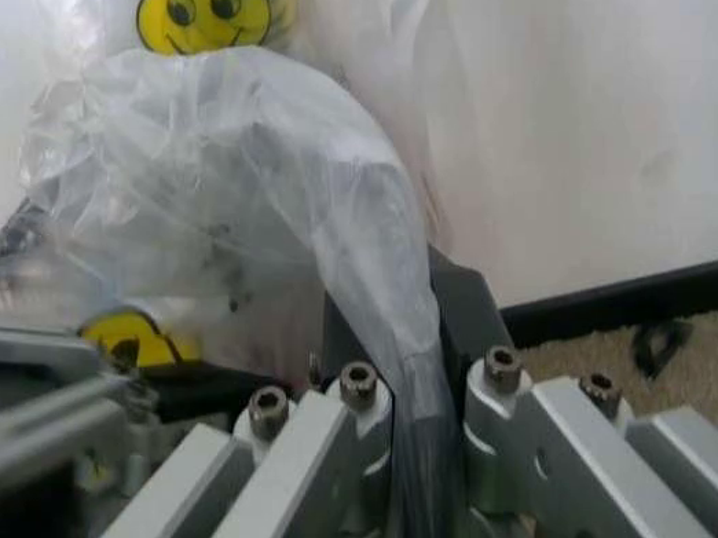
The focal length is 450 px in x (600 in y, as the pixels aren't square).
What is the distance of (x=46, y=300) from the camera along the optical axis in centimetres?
17.2

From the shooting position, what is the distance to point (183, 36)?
34.9cm

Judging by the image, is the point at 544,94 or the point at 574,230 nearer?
the point at 544,94

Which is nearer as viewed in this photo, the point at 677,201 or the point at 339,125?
the point at 339,125

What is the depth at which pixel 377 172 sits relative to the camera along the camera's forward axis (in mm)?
91

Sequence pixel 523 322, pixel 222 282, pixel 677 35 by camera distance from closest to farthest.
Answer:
1. pixel 222 282
2. pixel 677 35
3. pixel 523 322

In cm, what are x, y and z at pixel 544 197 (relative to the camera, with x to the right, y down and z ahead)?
(18.8, -5.5, 46.0)

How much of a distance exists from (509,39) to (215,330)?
1.127ft

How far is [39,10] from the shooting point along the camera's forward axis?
363mm

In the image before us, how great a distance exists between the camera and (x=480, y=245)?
1.601ft

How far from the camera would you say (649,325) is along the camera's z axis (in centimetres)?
51.7

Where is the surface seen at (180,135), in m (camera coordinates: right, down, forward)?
(-0.050, -0.028, 0.123)

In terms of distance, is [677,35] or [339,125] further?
[677,35]

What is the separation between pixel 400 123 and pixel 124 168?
0.17 metres

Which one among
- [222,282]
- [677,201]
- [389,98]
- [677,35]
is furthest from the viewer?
[677,201]

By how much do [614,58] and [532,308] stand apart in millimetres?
215

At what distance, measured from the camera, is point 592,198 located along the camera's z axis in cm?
45.9

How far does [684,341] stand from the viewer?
1.631ft

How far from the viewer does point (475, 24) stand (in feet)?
1.27

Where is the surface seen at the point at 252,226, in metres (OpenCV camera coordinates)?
(-0.030, -0.009, 0.124)

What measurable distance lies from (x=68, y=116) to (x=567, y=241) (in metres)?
0.46

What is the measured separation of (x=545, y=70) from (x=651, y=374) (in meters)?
0.28

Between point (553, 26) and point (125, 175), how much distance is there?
37.2 cm
